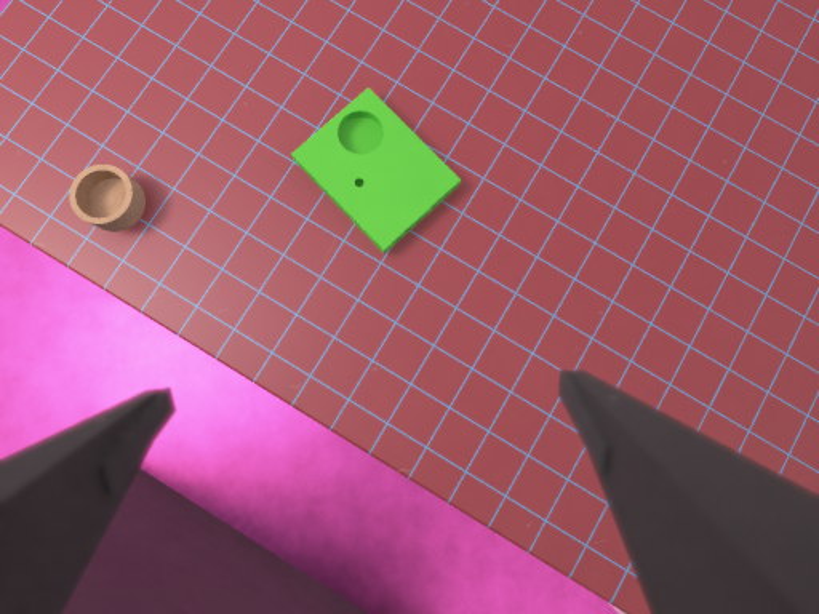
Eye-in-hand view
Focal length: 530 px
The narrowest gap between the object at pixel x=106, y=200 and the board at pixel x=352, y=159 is 4.3 inches.
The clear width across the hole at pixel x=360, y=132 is 1.3 inches.
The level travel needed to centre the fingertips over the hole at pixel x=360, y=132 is 7.1 inches.
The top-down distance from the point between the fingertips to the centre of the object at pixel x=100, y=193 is 9.1 inches.
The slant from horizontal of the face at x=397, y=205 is 0°.
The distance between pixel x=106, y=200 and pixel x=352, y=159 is 6.9 inches.
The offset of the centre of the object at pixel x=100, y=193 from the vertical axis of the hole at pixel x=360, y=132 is 7.1 inches.
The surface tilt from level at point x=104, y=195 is 0°.
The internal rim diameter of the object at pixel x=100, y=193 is 1.3 inches.
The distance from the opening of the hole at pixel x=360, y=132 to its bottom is 0.4 inches.
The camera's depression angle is 82°.
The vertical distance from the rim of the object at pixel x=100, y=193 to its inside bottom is 0.6 inches.
